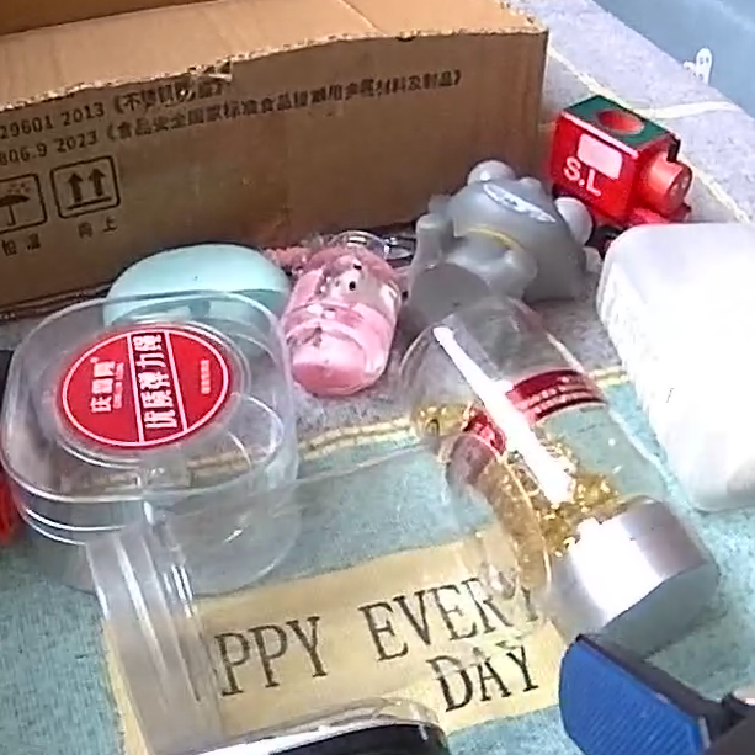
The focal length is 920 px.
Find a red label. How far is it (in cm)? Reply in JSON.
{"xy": [147, 387], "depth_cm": 22.9}
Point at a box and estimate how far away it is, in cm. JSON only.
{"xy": [37, 109], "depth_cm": 25.7}
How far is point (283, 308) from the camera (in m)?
0.281
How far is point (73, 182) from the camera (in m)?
0.280
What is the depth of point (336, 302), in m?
0.267
